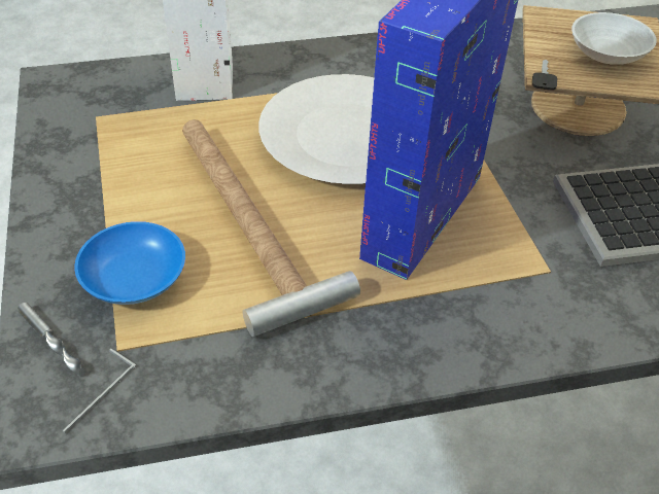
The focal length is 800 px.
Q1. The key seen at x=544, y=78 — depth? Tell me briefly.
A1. Close to 88.9 cm.

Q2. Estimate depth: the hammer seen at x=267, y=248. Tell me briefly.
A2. Maybe 78.3 cm.

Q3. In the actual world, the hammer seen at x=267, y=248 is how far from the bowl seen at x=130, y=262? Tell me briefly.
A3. About 13.8 cm.

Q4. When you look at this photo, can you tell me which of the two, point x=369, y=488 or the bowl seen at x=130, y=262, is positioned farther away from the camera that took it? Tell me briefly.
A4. Point x=369, y=488, I'd say.

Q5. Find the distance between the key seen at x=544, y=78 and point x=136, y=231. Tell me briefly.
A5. ~47.2 cm

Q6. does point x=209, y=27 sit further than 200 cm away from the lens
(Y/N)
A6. N.

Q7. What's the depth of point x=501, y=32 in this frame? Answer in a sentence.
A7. Its depth is about 73.6 cm.

